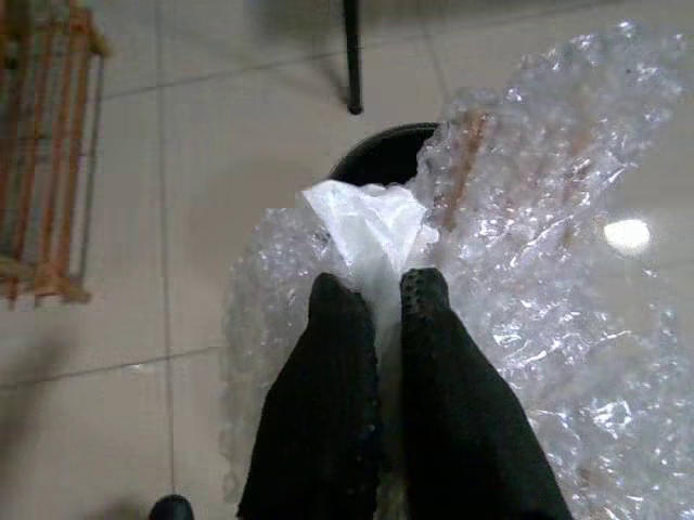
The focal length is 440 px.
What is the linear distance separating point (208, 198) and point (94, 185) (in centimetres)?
23.0

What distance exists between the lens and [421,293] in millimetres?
83

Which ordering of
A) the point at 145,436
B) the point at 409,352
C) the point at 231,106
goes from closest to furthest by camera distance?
the point at 409,352 → the point at 145,436 → the point at 231,106

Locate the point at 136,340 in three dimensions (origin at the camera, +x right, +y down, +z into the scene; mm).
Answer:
(-362, 149, 754)

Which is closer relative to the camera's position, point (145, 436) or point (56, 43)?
point (145, 436)

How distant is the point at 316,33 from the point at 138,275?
623 mm

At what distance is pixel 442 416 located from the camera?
0.06 metres

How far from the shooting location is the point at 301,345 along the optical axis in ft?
0.24

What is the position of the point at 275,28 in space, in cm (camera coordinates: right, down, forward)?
(-15.4, -49.3, 95.6)

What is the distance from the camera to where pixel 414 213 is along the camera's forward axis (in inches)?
4.47

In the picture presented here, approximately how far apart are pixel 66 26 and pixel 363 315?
3.760 ft

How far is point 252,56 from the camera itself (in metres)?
0.93

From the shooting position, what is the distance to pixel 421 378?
6.7 centimetres

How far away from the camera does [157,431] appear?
2.312 ft

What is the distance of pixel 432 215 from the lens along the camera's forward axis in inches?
4.65

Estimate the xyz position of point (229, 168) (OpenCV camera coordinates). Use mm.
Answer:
(-229, -167, 855)

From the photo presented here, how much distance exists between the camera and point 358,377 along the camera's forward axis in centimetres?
6.4

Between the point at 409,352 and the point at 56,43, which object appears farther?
the point at 56,43

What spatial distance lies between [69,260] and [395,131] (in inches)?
24.96

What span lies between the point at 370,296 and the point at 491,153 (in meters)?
0.06

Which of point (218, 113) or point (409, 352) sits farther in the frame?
point (218, 113)

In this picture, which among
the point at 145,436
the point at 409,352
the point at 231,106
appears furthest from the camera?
the point at 231,106

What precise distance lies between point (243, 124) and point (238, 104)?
0.05m
